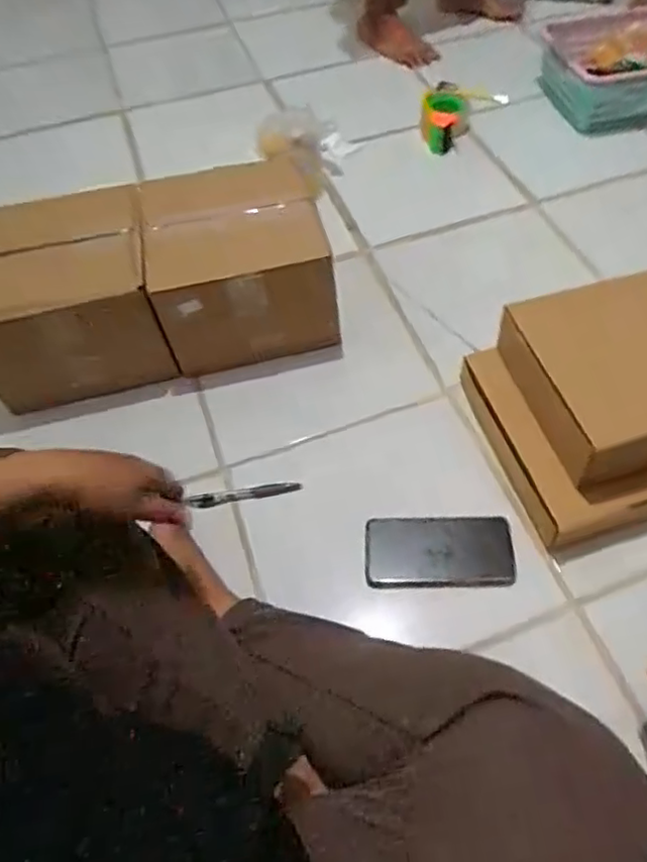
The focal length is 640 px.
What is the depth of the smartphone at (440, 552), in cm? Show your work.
Edge pixels: (364, 553), (514, 552)
Real span parallel to the image plane ≈ 16.7 cm
Apparent span = sqrt((514 - 364)^2 + (553 - 552)^2) = 150 px
Distance from the camera = focal length * real span / apparent span = 640 * 16.7 / 150 = 71.3 cm
